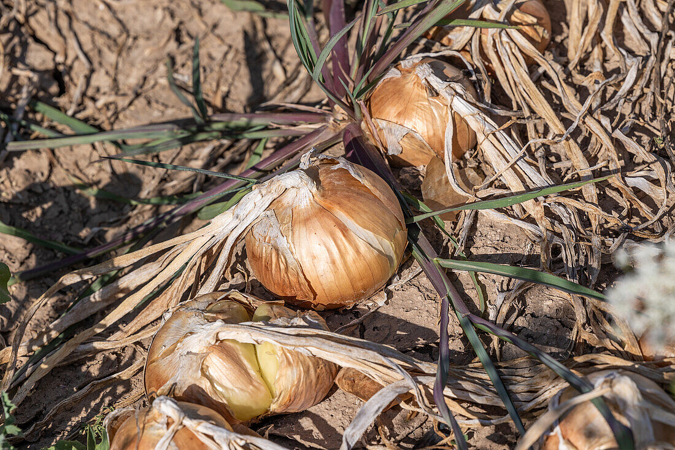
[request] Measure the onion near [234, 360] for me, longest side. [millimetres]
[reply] 72
